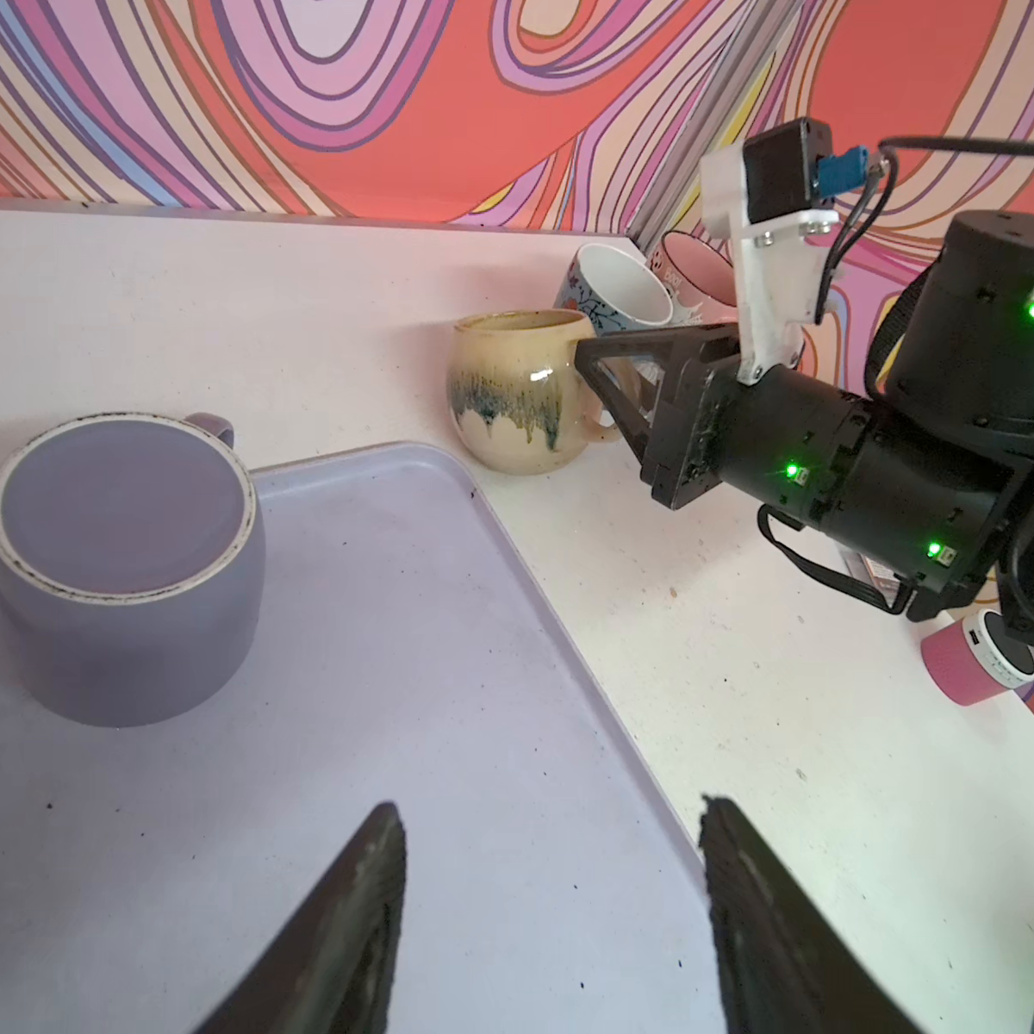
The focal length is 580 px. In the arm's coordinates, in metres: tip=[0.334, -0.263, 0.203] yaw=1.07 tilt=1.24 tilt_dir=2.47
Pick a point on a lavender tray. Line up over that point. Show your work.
Lavender tray: at (98, 867)
Going straight down, the gripper lands at: (331, 970)
Gap right in the picture ≈ -0.086 m
Gap up in the picture ≈ 0.025 m
Picture right, in the arm's axes = (cos(yaw), sin(yaw)) = (cos(1.07), sin(1.07)) = (0.480, 0.877)
Picture up, in the arm's axes = (-sin(yaw), cos(yaw)) = (-0.877, 0.480)
Move = gap right × picture right + gap up × picture up = -0.086 × (0.480, 0.877) + 0.025 × (-0.877, 0.480) = (-0.063, -0.063) m
Goal = tip + move = (0.334, -0.263) + (-0.063, -0.063) = (0.271, -0.326) m
Length of the move = √((-0.063)² + (-0.063)²) = 0.089 m
Already lined up (within 0.02 m)? 0.089 ≥ 0.02, so no
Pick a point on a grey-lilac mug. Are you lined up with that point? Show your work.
Grey-lilac mug: at (121, 514)
Going straight down, the gripper lands at: (331, 970)
Gap right in the picture ≈ -0.109 m
Gap up in the picture ≈ 0.103 m
Picture right, in the arm's axes = (cos(yaw), sin(yaw)) = (cos(1.07), sin(1.07)) = (0.480, 0.877)
Picture up, in the arm's axes = (-sin(yaw), cos(yaw)) = (-0.877, 0.480)
Move = gap right × picture right + gap up × picture up = -0.109 × (0.480, 0.877) + 0.103 × (-0.877, 0.480) = (-0.143, -0.046) m
Goal = tip + move = (0.334, -0.263) + (-0.143, -0.046) = (0.191, -0.309) m
Length of the move = √((-0.143)² + (-0.046)²) = 0.150 m
Lined up (within 0.02 m)? 0.150 ≥ 0.02, so no
